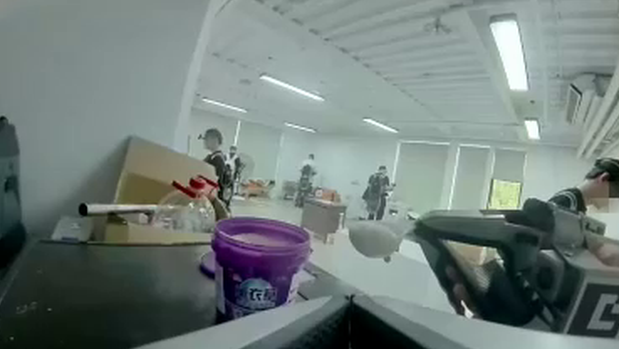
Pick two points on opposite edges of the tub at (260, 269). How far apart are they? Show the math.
True size: about 14.1 cm
Opposite edges: (215, 270), (306, 260)
Apparent size = sqrt((306 - 215)^2 + (270 - 260)^2) = 92 px
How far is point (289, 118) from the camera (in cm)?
533.2
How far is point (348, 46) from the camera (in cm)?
287.3
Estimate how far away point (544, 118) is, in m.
3.17
